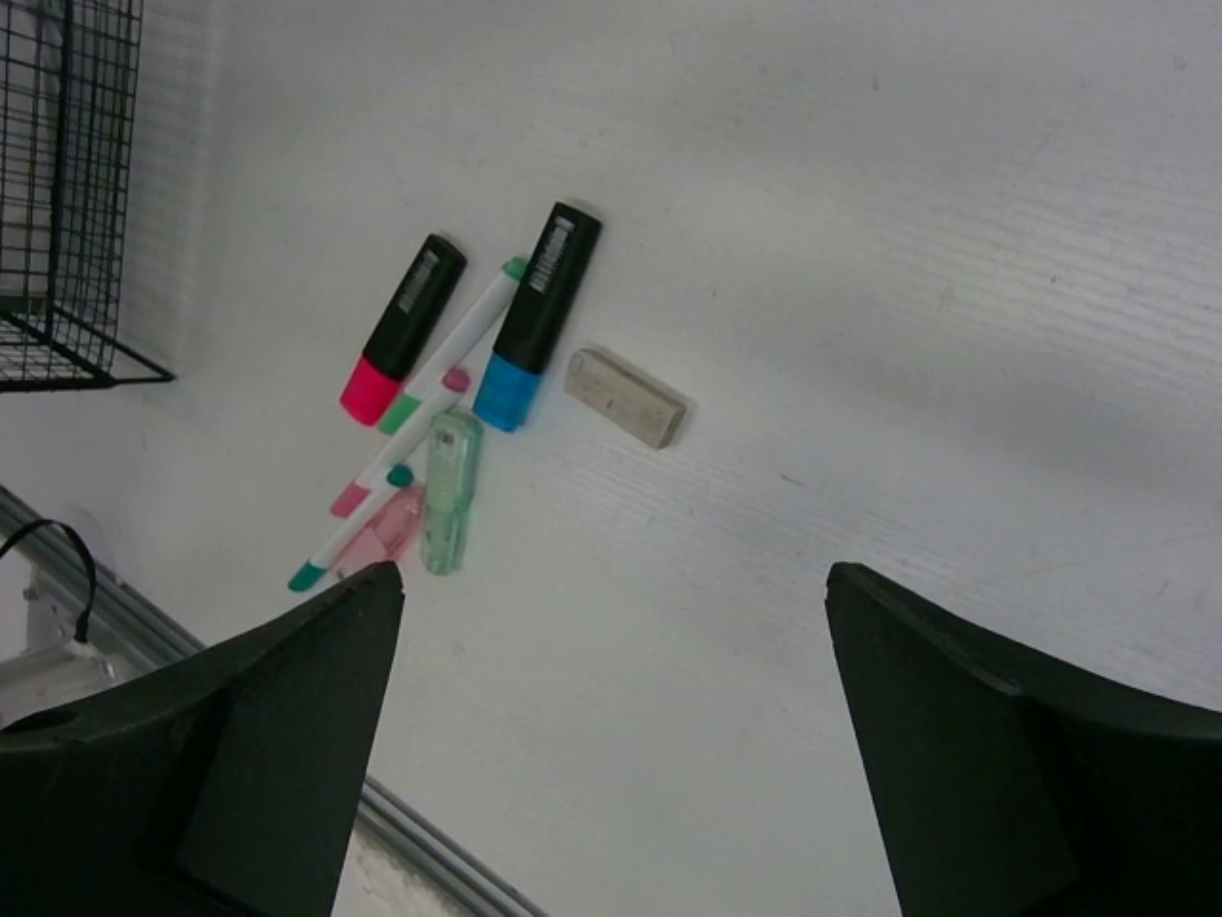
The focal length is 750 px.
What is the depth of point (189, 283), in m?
0.471
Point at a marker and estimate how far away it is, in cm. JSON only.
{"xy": [541, 304], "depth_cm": 32.9}
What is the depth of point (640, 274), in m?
0.319
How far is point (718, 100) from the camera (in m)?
0.292
